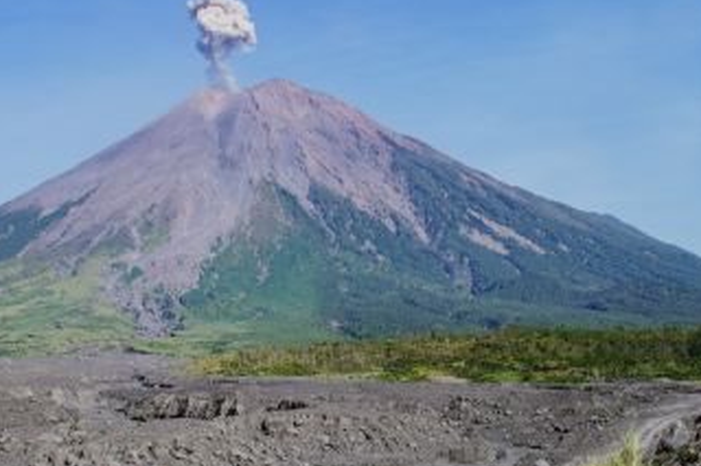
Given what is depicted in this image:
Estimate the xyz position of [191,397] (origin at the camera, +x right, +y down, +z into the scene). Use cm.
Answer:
(-705, 742, 4506)

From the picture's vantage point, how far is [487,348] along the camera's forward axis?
7473 centimetres

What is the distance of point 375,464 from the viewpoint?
1071 inches

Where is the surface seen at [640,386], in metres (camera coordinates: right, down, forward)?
(14.04, 7.49, 48.20)

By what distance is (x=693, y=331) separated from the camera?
7274 centimetres

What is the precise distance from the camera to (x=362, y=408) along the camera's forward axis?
3560 centimetres

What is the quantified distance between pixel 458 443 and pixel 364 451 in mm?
3725

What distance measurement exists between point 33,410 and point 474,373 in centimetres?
2804

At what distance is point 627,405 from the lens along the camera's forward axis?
3813 cm

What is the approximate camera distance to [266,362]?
259ft

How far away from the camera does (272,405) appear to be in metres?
40.4

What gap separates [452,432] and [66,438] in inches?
471

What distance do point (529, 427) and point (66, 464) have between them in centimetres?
1651

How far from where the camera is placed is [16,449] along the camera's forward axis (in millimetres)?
27062

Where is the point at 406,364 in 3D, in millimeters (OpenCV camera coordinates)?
(3862, 9116, 68763)

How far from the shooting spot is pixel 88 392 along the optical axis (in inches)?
2161
